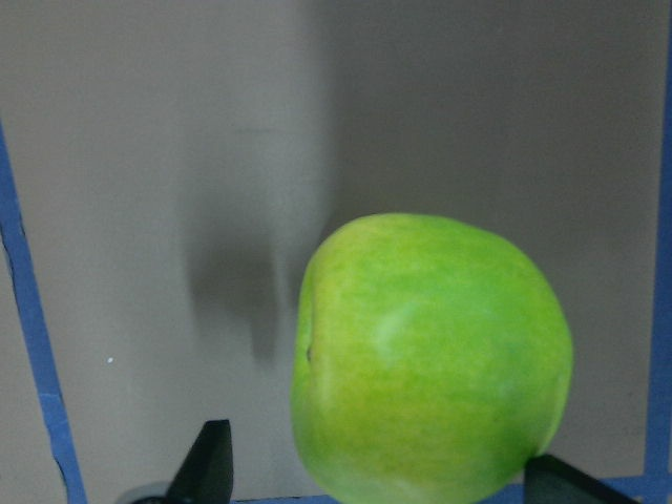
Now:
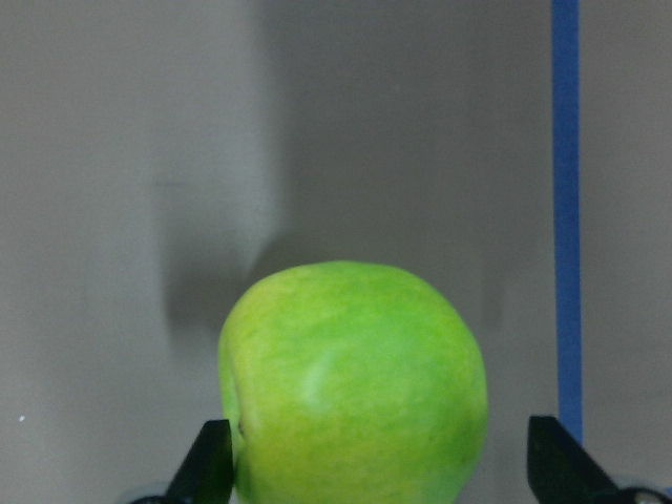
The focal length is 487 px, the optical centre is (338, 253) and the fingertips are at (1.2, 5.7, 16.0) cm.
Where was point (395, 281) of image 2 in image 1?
[495, 251]
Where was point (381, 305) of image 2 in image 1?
[476, 271]
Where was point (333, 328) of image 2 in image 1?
[420, 282]
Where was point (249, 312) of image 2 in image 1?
[340, 247]
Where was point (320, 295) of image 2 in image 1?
[414, 247]
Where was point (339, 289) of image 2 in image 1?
[435, 245]
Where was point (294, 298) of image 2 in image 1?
[387, 243]
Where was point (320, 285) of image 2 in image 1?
[417, 236]
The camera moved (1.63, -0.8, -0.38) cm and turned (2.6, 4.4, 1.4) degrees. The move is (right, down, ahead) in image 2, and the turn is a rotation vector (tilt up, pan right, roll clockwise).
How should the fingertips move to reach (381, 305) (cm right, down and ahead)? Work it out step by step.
Same point in image 1: (476, 271)
Lens distortion: small
With the camera's turn undone = (476, 271) rotated by (-2.6, -4.4, -1.4) degrees = (437, 290)
Parallax in x = 437 - 381 = 56 px
Pixels from centre = 437 - 338 = 99 px
Depth = (focal length * move right - pixels from centre * move ahead) / parallax = (487 * 1.63 - 99 * (-0.38)) / 56 = (793.81 - (-37.62)) / 56 = 831.43 / 56 = 14.8 cm
Right of the camera = (x - centre x) * depth / focal length = (381 - 338) * 14.8 / 487 = 1.3 cm
Down from the camera = (y - centre y) * depth / focal length = (305 - 253) * 14.8 / 487 = 1.6 cm
Offset = (right, down, depth) - fingertips = (1.3, 1.6, 14.8) - (1.2, 5.7, 16.0) = (0.1, -4.1, -1.2) cm
Between the fingers? no
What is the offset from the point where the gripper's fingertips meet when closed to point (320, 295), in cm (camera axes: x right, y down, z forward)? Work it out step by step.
Same point in image 1: (414, 247)
Lens distortion: small
With the camera's turn undone = (414, 247) rotated by (-2.6, -4.4, -1.4) degrees = (376, 268)
Parallax in x = 376 - 320 = 56 px
Pixels from centre = 376 - 338 = 38 px
Depth = (focal length * move right - pixels from centre * move ahead) / parallax = (487 * 1.63 - 38 * (-0.38)) / 56 = (793.81 - (-14.44)) / 56 = 808.25 / 56 = 14.4 cm
Right of the camera = (x - centre x) * depth / focal length = (320 - 338) * 14.4 / 487 = -0.5 cm
Down from the camera = (y - centre y) * depth / focal length = (295 - 253) * 14.4 / 487 = 1.2 cm
Offset = (right, down, depth) - fingertips = (-0.5, 1.2, 14.4) - (1.2, 5.7, 16.0) = (-1.7, -4.5, -1.6) cm
Between the fingers? no
